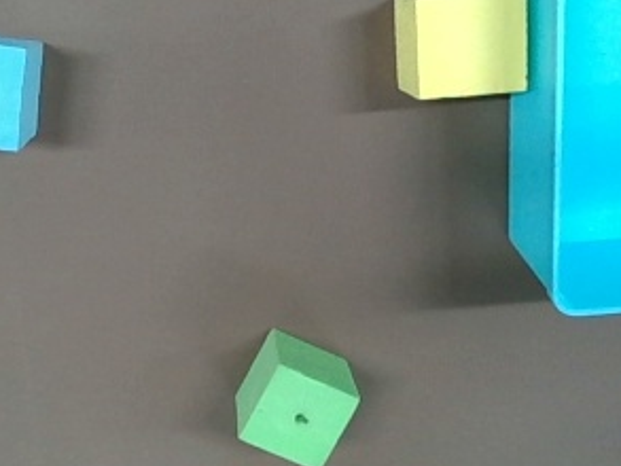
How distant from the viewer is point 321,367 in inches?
22.22

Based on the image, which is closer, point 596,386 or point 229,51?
point 229,51

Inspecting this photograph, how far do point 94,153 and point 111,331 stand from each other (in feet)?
0.425

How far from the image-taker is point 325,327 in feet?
1.946

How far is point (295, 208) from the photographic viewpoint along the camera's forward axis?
56.5 centimetres

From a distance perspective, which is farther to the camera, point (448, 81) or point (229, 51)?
point (229, 51)

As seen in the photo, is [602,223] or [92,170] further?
[602,223]

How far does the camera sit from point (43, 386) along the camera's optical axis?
58.2 cm

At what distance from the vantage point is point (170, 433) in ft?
1.980

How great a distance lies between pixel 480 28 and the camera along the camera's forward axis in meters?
0.488

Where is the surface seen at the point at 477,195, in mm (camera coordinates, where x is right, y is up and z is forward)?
(112, 26, 578)

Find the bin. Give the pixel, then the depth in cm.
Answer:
[541,119], 49.6 cm

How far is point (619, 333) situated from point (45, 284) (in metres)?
0.411

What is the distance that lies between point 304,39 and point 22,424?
34.4cm

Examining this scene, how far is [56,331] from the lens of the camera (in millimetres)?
570

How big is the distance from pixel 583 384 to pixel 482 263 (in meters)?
0.124

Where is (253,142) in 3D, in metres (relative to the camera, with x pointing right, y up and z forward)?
(-0.039, 0.060, 0.549)

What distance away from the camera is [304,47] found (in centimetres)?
53.5
